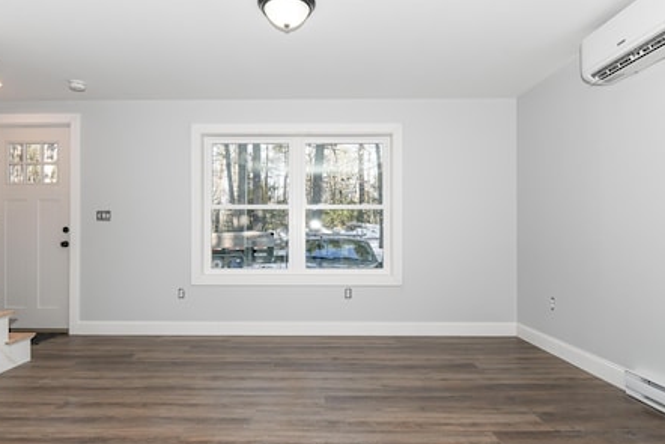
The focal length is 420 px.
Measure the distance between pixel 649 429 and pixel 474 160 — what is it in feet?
9.09

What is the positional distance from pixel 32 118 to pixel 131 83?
135 cm

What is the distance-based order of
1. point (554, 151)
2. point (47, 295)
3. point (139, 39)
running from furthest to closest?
point (47, 295) > point (554, 151) > point (139, 39)

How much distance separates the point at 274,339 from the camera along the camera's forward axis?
410 centimetres

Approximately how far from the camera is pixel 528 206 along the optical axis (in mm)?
4137

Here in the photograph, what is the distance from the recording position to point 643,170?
107 inches

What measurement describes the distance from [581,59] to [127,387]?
3.82m

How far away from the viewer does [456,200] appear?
4.40m

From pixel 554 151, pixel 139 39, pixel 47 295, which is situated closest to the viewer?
pixel 139 39

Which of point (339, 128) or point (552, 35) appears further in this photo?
point (339, 128)

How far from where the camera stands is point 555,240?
368 centimetres

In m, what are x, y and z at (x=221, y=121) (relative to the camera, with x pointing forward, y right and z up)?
(4.37, -1.16, 1.04)

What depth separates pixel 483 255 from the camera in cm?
438

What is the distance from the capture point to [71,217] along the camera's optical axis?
4231 millimetres

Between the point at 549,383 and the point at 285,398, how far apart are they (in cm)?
185

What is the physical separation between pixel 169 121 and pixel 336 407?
3318 millimetres

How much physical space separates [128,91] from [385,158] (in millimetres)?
2658

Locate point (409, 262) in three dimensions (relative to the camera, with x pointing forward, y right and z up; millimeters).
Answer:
(4370, 790, -424)

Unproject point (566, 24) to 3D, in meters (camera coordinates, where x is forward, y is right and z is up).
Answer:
(2.85, 1.52, 1.28)

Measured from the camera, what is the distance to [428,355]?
3.62m

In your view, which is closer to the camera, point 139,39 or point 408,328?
point 139,39

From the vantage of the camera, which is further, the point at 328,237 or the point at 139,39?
the point at 328,237

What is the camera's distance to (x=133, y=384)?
2.84 m
